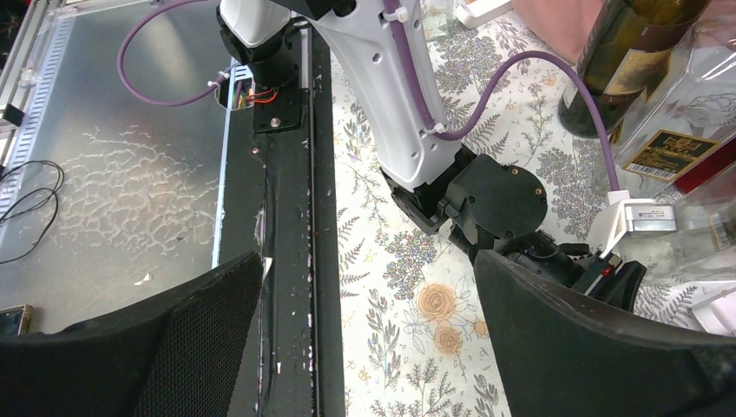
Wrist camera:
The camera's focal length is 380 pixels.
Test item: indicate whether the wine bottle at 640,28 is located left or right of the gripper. right
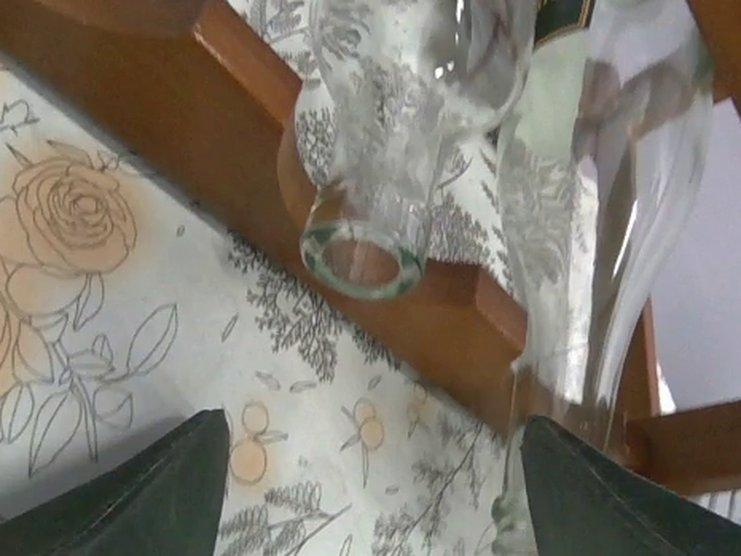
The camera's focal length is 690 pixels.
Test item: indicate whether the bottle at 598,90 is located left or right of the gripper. right
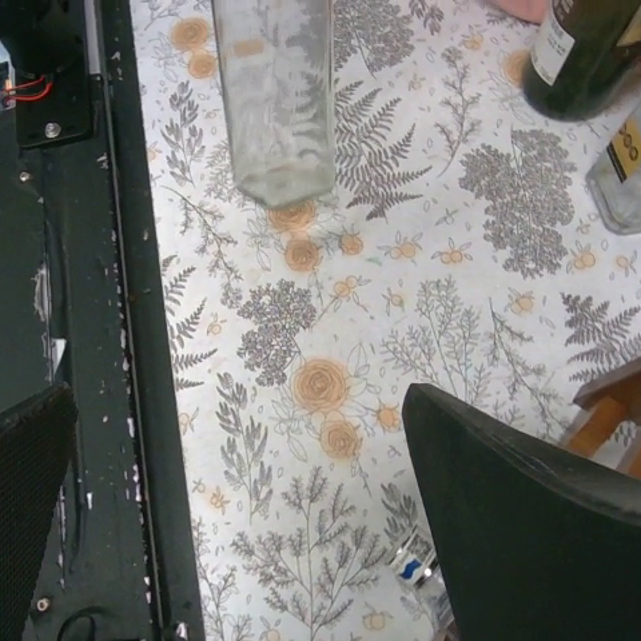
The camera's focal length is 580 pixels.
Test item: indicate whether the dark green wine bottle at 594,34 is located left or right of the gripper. right
